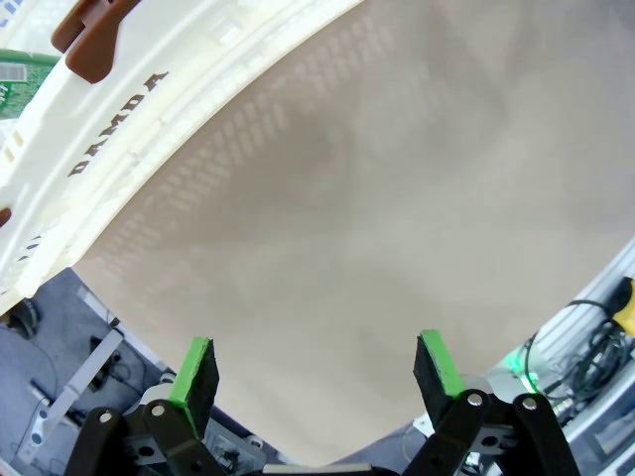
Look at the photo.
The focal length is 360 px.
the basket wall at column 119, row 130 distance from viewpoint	6.5 in.
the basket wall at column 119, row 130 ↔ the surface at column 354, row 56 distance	7.2 in.
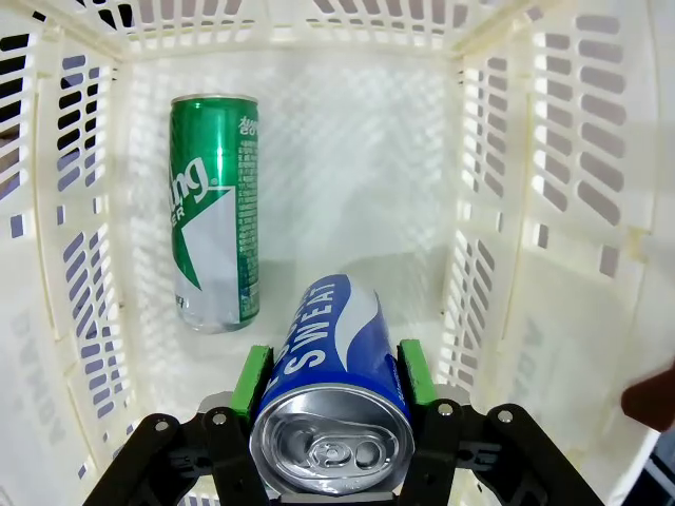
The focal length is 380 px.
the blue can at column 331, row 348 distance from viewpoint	4.8 in.
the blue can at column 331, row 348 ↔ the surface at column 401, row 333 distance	6.4 in.
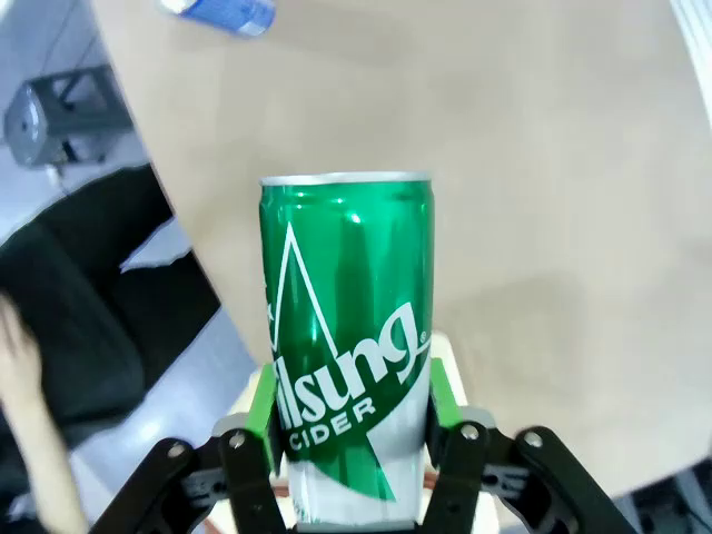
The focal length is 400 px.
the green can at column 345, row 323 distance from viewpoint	4.0 in.
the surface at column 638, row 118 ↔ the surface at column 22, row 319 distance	30.8 in.
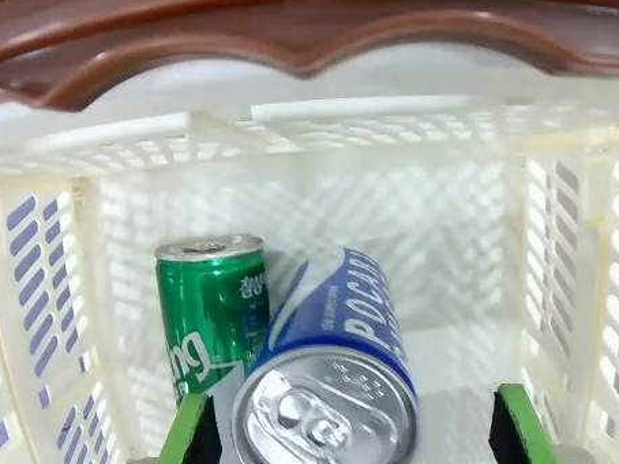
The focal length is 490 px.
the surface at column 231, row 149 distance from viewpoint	9.0 in.
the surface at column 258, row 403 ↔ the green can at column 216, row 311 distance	3.5 in.
